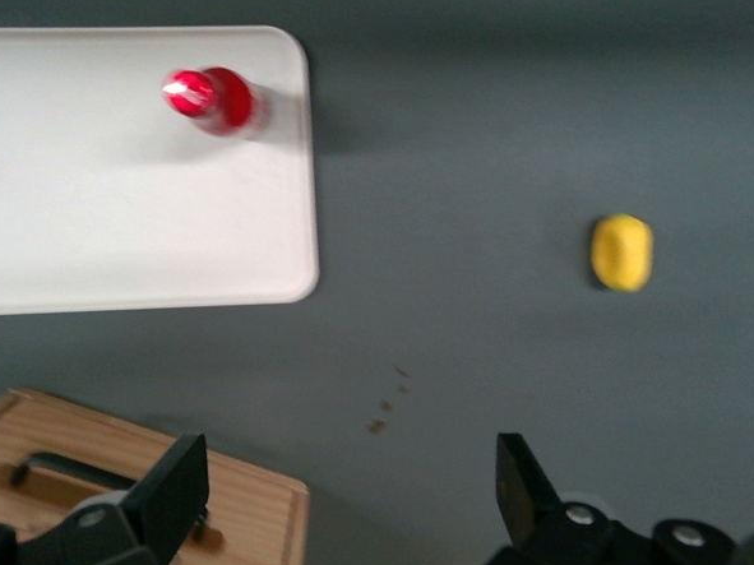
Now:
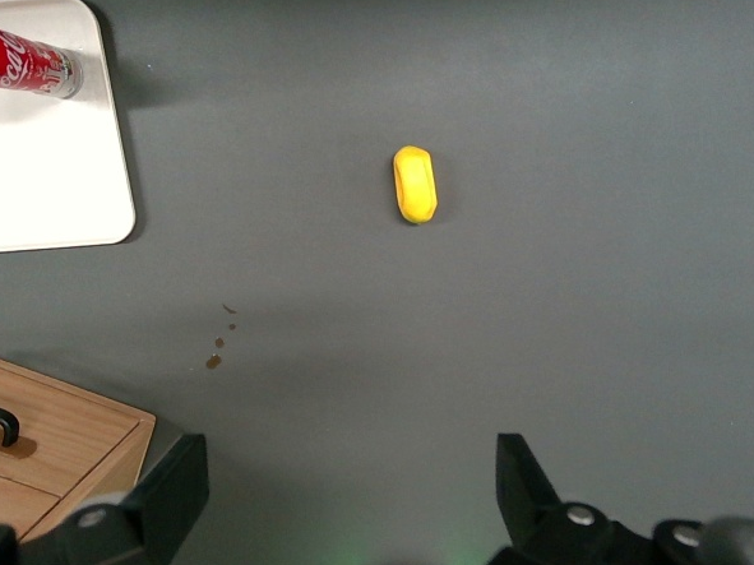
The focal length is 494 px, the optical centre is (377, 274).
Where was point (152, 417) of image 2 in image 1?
[302, 485]
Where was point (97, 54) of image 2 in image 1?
[296, 93]
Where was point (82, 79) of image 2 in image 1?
[271, 120]
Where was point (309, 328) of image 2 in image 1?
[483, 392]
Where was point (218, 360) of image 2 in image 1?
[382, 424]
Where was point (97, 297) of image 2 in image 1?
[256, 357]
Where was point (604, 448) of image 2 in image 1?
[745, 506]
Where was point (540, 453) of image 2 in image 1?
[686, 511]
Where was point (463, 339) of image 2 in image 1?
[632, 403]
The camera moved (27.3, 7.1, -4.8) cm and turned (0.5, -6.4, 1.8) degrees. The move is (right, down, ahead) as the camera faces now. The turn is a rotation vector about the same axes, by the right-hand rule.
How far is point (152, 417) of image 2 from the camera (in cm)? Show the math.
Same point in image 1: (302, 485)
Lens distortion: small
With the camera's turn undone = (302, 485) rotated by (-0.5, 6.4, -1.8) degrees = (364, 489)
Parallax in x = 364 − 152 = 212 px
Pixels from centre = 364 − 377 = -13 px
Depth = (focal length × move right − pixels from centre × move ahead) / parallax = (494 × 27.3 − (-13) × (-4.8)) / 212 = (13486.2 − 62.4) / 212 = 13423.8 / 212 = 63.3 cm
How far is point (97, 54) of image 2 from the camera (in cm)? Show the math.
Same point in image 1: (296, 93)
Lens distortion: small
With the camera's turn undone = (296, 93) rotated by (-0.5, 6.4, -1.8) degrees = (347, 102)
Parallax in x = 347 − 97 = 250 px
Pixels from centre = 347 − 377 = -30 px
Depth = (focal length × move right − pixels from centre × move ahead) / parallax = (494 × 27.3 − (-30) × (-4.8)) / 250 = (13486.2 − 144) / 250 = 13342.2 / 250 = 53.4 cm
